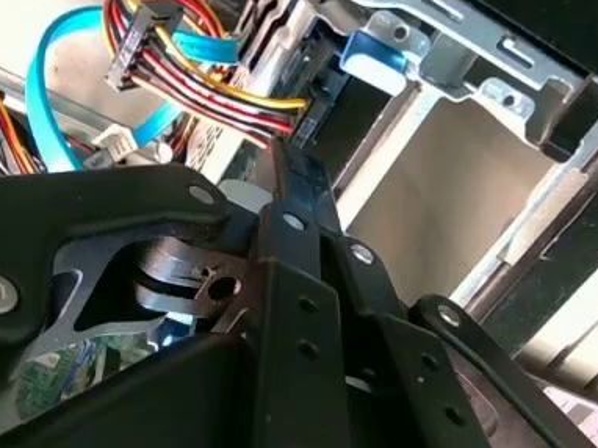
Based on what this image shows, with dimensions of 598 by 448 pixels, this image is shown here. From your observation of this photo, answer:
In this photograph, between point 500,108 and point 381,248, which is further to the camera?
point 381,248

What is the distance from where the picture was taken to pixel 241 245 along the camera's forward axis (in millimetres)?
119

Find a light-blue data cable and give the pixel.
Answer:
(38, 90)

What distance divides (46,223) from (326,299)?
4.4 cm

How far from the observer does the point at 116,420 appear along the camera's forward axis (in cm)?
6.7

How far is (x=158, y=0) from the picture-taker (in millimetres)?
151

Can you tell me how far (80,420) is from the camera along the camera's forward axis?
65 mm

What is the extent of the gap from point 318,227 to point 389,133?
5.2 centimetres

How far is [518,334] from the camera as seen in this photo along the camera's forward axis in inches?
7.32

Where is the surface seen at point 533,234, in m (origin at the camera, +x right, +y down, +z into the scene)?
(0.064, 0.003, 0.176)

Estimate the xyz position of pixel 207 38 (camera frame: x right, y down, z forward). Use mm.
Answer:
(-29, -58, 193)

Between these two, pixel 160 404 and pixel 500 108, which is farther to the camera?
pixel 500 108

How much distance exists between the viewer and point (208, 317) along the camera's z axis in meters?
0.12

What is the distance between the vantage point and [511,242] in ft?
0.59

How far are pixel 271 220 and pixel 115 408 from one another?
60mm

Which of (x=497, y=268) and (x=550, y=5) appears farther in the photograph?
(x=497, y=268)

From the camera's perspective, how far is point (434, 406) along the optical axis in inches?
3.41
